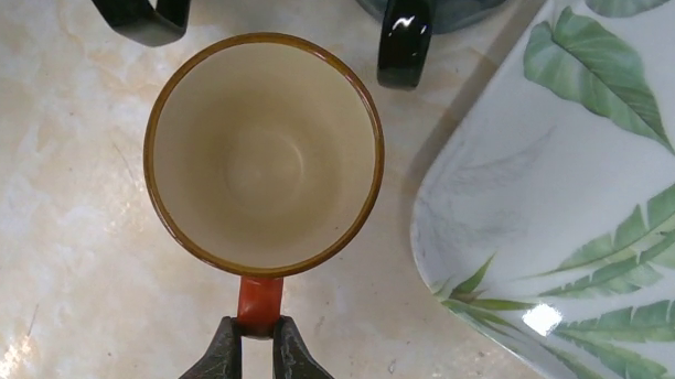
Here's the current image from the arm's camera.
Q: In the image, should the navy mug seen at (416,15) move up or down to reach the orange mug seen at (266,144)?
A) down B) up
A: A
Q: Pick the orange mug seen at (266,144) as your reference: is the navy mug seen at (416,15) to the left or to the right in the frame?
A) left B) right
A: B
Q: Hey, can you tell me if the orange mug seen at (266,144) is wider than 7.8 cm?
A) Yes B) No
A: B
